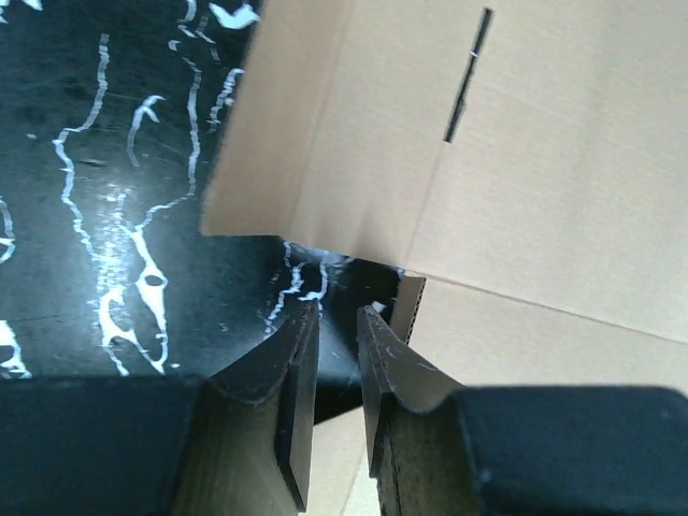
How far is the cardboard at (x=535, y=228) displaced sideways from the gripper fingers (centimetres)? 9.7 cm right
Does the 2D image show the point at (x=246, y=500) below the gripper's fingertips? yes
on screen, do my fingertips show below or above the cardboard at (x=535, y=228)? below
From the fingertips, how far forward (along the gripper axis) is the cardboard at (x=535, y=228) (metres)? 0.068 m
